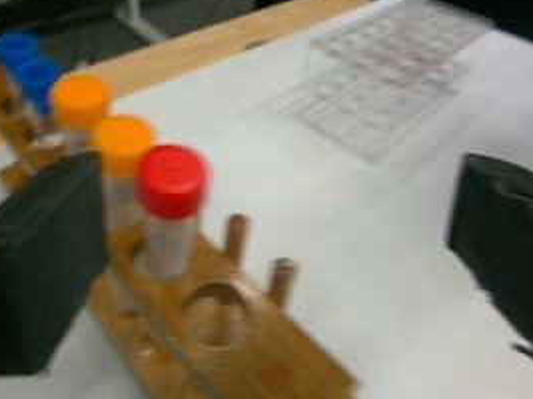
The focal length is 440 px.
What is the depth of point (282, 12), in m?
0.586
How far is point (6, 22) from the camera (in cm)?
178.4
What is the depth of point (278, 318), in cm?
14.2
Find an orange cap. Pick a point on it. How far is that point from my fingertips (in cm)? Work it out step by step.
Where the fingertips would meet: pixel (274, 191), depth ≈ 11.4 cm
Orange cap: pixel (124, 134), depth ≈ 14.4 cm
Forward = object depth - fingertip depth = 14.4 - 11.4 = 3.0 cm
Right of the fingertips ≈ -4.7 cm
Down from the fingertips ≈ -1.7 cm
Straight-line distance = √(forward² + right² + down²) = √(3.0² + (-4.7)² + (-1.7)²) = 5.8 cm
